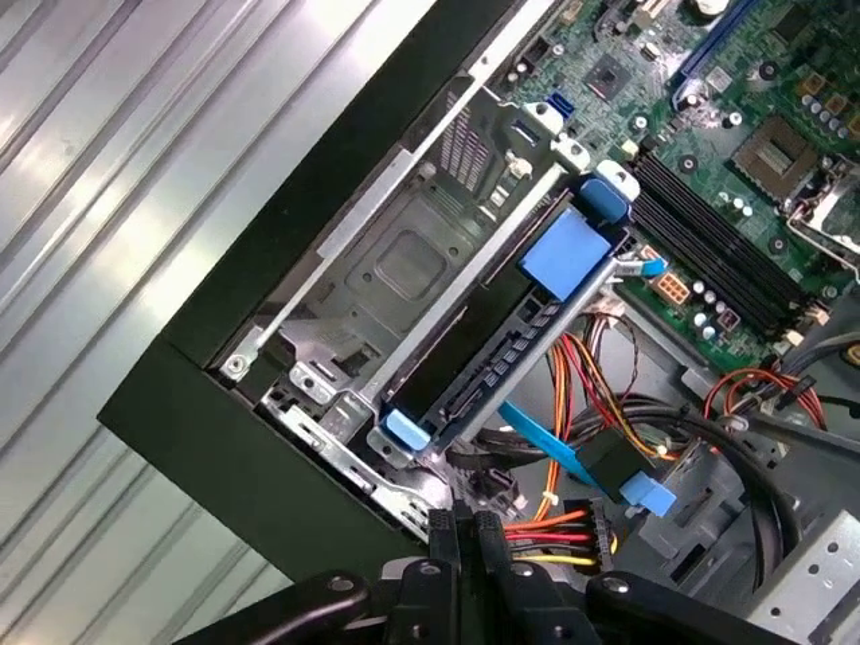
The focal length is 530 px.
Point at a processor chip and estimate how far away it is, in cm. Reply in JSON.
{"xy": [777, 160], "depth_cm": 32.3}
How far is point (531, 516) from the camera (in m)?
0.344
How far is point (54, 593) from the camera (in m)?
0.349
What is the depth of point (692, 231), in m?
0.322
